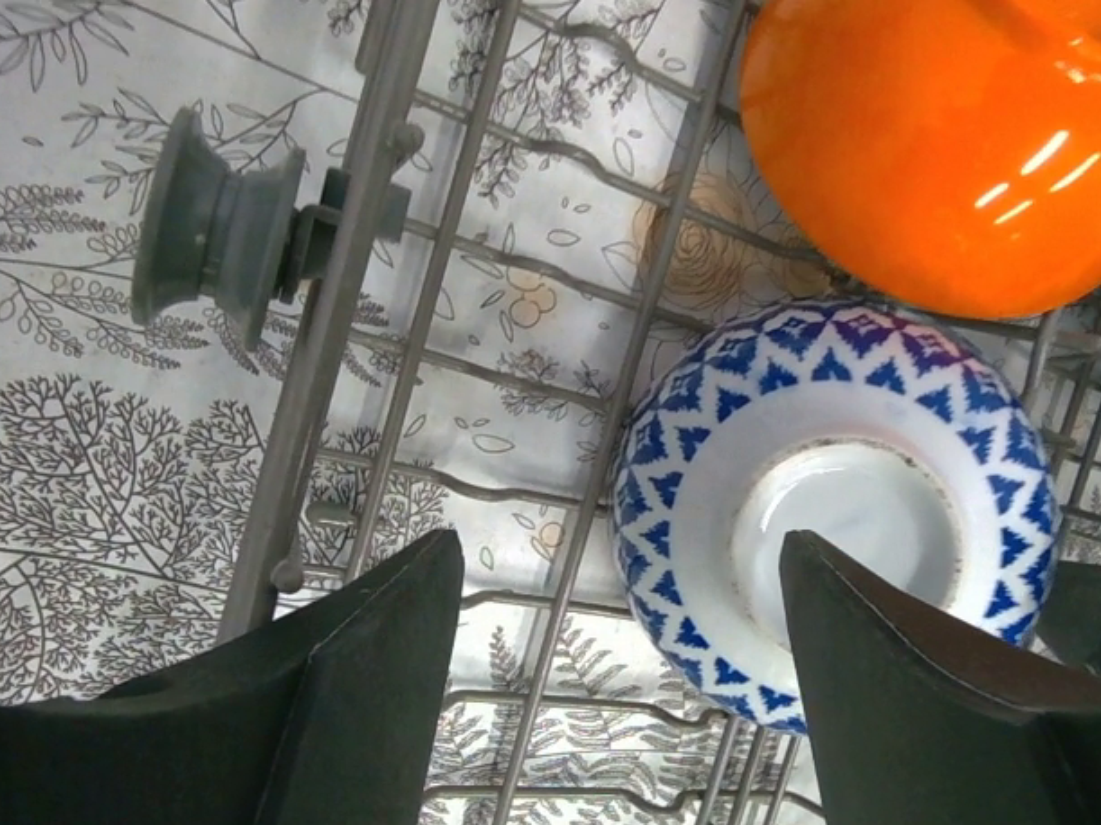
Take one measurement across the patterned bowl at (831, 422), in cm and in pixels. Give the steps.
True size ≈ 9.8 cm
Opposite edges: (626, 585), (1028, 420)
Size in pixels = √((1028 − 626)² + (585 − 420)²) = 435 px
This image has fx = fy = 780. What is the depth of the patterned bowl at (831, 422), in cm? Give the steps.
Distance = focal length × true size / size in pixels = 780 × 9.8 / 435 = 17.6 cm
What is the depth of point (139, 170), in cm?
16.3
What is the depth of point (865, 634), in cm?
9.7
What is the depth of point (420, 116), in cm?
18.4
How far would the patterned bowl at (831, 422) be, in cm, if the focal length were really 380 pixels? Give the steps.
Distance = focal length × true size / size in pixels = 380 × 9.8 / 435 = 8.6 cm
